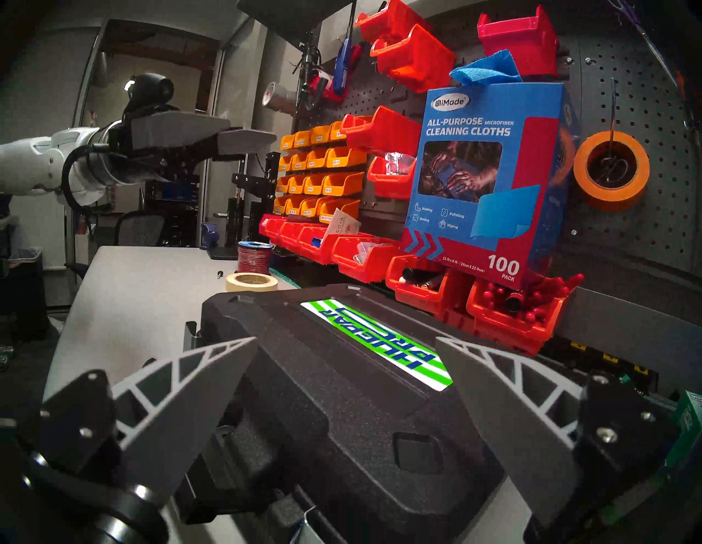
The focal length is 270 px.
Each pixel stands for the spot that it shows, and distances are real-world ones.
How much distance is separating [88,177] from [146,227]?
5.039ft

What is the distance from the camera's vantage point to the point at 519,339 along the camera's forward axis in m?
0.29

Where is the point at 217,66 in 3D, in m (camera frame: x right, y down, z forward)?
(-1.083, -1.712, 1.951)

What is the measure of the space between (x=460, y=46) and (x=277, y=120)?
3.570 ft

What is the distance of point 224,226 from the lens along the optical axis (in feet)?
3.27

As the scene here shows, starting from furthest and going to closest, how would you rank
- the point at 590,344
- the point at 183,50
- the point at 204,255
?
the point at 183,50
the point at 204,255
the point at 590,344

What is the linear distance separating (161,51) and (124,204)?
2682 millimetres

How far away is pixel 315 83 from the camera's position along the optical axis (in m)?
0.70

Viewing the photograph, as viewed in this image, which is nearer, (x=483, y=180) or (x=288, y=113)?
(x=483, y=180)

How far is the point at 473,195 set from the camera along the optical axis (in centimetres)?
31.9

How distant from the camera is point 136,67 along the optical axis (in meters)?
3.49

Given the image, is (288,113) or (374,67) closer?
(374,67)

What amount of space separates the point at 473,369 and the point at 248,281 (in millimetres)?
604

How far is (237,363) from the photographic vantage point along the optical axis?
95 millimetres

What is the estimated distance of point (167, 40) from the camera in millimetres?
3385

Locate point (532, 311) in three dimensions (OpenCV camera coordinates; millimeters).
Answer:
(214, 48, 285)

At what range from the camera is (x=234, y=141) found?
0.28m

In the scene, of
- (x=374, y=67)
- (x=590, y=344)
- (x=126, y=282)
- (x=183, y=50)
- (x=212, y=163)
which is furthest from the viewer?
(x=183, y=50)

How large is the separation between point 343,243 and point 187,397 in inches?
19.57

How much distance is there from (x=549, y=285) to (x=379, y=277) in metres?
0.28

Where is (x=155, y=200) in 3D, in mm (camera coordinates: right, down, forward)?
(-2949, -1079, 3791)

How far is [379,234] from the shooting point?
27.42 inches

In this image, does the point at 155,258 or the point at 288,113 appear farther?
the point at 288,113
